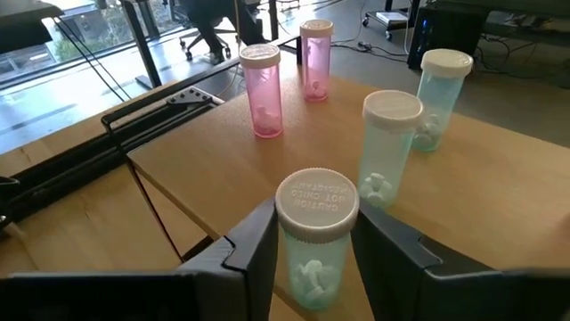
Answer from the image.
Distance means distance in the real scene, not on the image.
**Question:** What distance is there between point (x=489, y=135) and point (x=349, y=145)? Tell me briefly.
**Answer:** Going straight from point (x=489, y=135) to point (x=349, y=145) covers 4.0 inches.

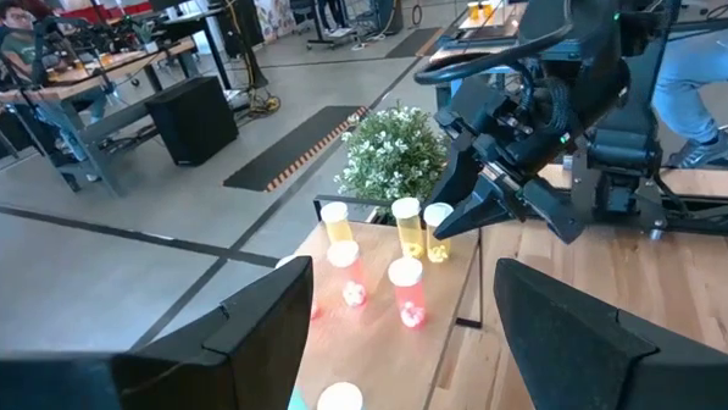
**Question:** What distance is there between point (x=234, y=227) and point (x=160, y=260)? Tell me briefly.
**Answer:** Going straight from point (x=234, y=227) to point (x=160, y=260) covers 17.2 inches.

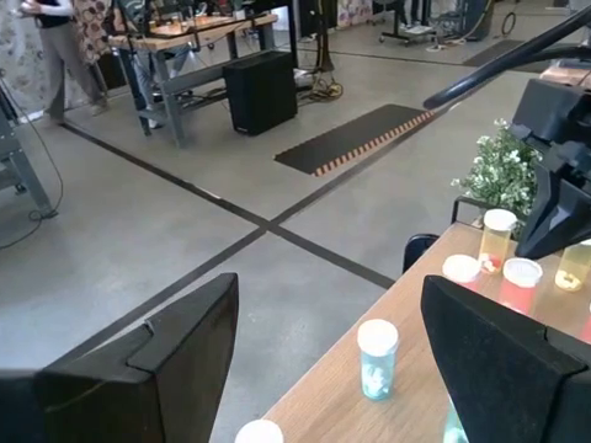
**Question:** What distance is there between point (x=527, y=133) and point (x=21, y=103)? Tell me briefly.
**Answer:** Going straight from point (x=527, y=133) to point (x=21, y=103) covers 190.6 inches.

